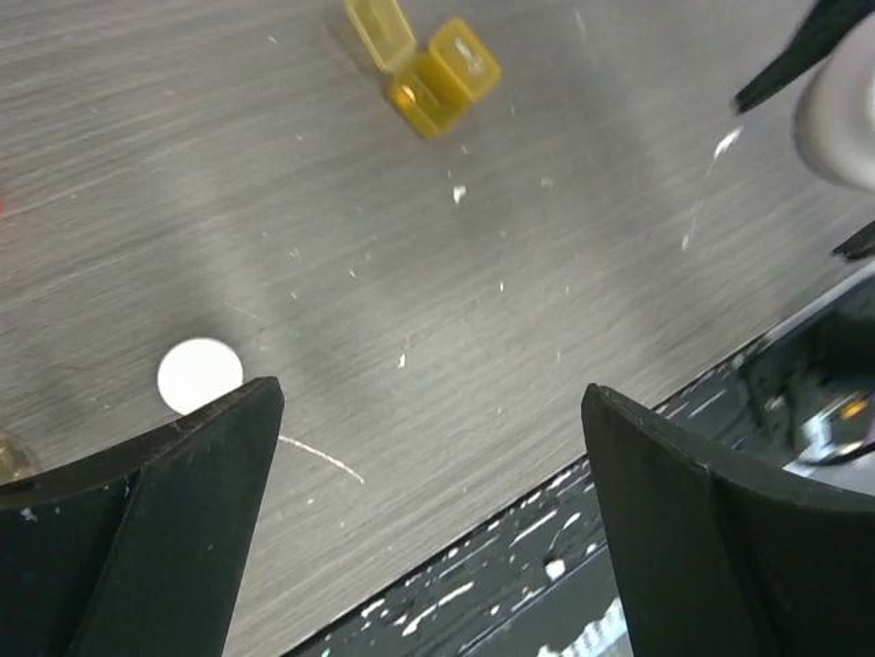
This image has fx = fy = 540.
Prompt: Can you tell how far the white bottle near (837,106) is from the camera? No need to be exact.
Response: approximately 0.14 m

Prompt: How far left/right must the TCP travel to sit in line with the white bottle near (837,106)? No need to be exact.
Response: 0.11 m to the right

